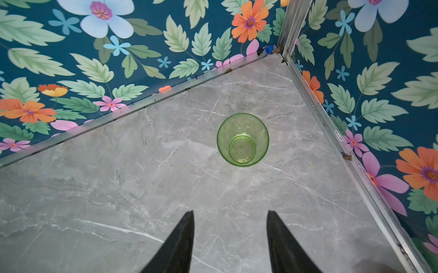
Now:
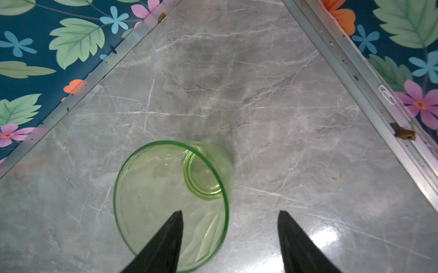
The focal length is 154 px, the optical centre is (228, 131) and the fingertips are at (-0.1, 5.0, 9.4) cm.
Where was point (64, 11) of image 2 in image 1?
[192, 55]
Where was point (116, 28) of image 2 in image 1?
[204, 68]
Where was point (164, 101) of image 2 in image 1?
[223, 108]
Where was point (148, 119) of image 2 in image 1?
[211, 115]
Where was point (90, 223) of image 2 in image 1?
[151, 171]
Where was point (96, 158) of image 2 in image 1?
[170, 130]
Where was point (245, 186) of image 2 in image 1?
[261, 162]
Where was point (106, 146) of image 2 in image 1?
[180, 125]
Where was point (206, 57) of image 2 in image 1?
[251, 93]
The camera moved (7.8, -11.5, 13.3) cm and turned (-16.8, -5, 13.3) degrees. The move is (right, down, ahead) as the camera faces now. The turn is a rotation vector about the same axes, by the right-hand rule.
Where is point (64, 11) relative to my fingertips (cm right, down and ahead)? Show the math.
Same point in image 1: (192, 55)
Lens distortion: small
With the camera's turn undone = (192, 55) rotated by (16.8, 5, -13.3) degrees = (175, 2)
Disparity in x = 175 − 64 = 111 px
Pixels from centre = 175 − 228 = -53 px
Depth = (focal length × move right − pixels from centre × move ahead) / disparity = (154 × 7.8 − (-53) × 13.3) / 111 = (1201.2 − (-704.9)) / 111 = 1906.1 / 111 = 17.2 cm
Right of the camera ≈ -18.5 cm
Down from the camera ≈ -12.7 cm
From the fingertips = (right, down, depth) − fingertips = (-18.5, -12.7, 17.2) − (-0.1, 5.0, 9.4) = (-18.4, -17.7, 7.8) cm
Between the fingers? no
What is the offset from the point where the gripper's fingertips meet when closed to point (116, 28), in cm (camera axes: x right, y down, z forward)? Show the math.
Same point in image 1: (204, 68)
Lens distortion: small
With the camera's turn undone = (204, 68) rotated by (16.8, 5, -13.3) degrees = (193, 16)
Disparity in x = 193 − 116 = 77 px
Pixels from centre = 193 − 228 = -35 px
Depth = (focal length × move right − pixels from centre × move ahead) / disparity = (154 × 7.8 − (-35) × 13.3) / 77 = (1201.2 − (-465.5)) / 77 = 1666.7 / 77 = 21.6 cm
Right of the camera ≈ -15.8 cm
Down from the camera ≈ -13.7 cm
From the fingertips = (right, down, depth) − fingertips = (-15.8, -13.7, 21.6) − (-0.1, 5.0, 9.4) = (-15.7, -18.7, 12.2) cm
Between the fingers? no
